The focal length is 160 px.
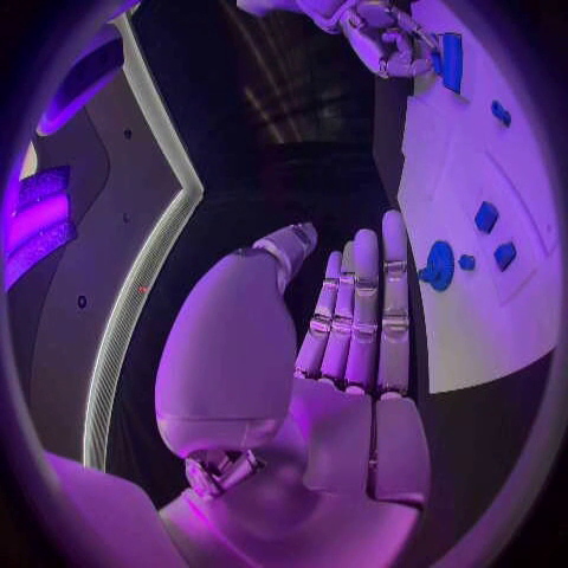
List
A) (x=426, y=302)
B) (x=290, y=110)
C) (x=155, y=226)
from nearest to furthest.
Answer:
(x=426, y=302), (x=290, y=110), (x=155, y=226)

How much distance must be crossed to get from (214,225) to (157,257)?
60.2 cm

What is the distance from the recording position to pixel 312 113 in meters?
0.79

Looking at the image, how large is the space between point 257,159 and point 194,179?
2.489ft

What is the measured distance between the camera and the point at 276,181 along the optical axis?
1077 millimetres

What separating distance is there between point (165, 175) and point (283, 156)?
1.18 metres

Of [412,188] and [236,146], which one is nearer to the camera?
[412,188]

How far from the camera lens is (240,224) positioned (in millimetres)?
1017

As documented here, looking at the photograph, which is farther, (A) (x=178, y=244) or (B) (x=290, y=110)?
(A) (x=178, y=244)

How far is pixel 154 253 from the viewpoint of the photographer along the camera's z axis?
1112 mm

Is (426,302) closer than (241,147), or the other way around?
(426,302)

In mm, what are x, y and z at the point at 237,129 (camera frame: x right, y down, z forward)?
(-387, -985, 1018)

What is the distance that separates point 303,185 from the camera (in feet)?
3.14

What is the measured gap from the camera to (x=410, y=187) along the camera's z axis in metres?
0.26

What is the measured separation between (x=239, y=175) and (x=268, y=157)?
1.120ft

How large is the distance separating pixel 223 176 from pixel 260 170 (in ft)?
1.48

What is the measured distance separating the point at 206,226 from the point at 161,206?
0.57m

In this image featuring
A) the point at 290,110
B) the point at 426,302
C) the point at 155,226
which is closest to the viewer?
the point at 426,302

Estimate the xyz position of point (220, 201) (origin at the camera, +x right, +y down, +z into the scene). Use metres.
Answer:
(-0.558, -0.564, 1.239)

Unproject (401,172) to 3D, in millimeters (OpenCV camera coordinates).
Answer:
(283, -219, 294)

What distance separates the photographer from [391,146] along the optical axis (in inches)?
12.94

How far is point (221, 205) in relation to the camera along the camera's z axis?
1.21 metres

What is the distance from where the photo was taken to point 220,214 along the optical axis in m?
1.16
